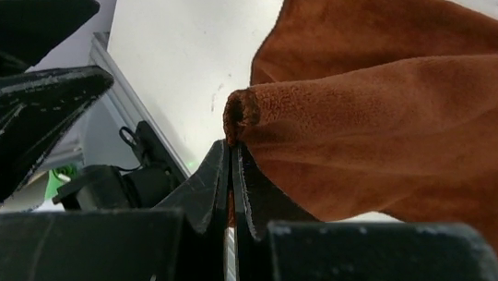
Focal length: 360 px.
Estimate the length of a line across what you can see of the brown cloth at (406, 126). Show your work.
Physical size ≈ 14.4 cm
Opposite edges: (372, 210), (457, 6)
Size in the image = √((457 - 372)² + (210 - 6)²) = 221 px
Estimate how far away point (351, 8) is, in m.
0.281
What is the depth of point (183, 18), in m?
0.449
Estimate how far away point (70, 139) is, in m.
0.778
